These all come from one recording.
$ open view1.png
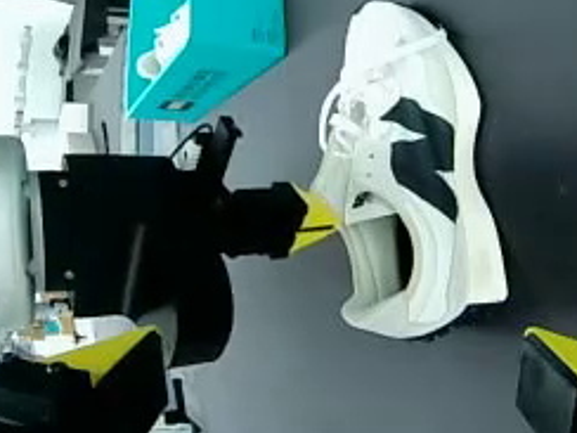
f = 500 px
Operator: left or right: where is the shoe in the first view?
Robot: right
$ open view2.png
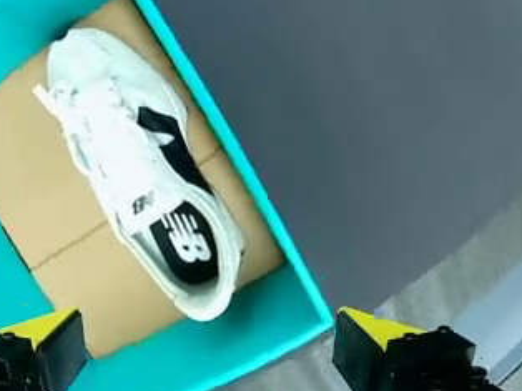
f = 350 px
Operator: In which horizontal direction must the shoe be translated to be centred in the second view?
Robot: right
